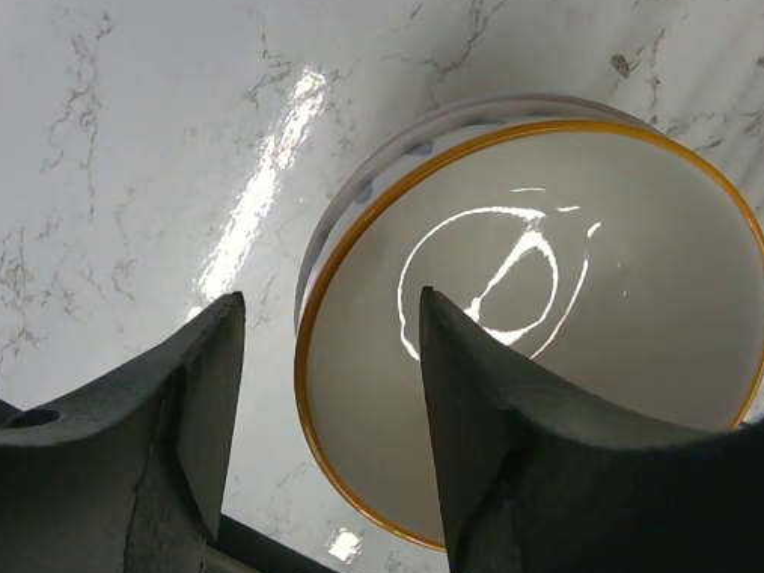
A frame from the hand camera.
Operator: Side offset from my fingertips to the white bowl at pixel (594,245)?
Robot: To line the gripper up with the white bowl at pixel (594,245), it needs to move 7.3 cm right.
Operator: How far away along the pointing direction is the white bowl at pixel (594,245) from the gripper fingertips?
Robot: In the gripper's forward direction, the gap from the tips to the white bowl at pixel (594,245) measures 2.1 cm.
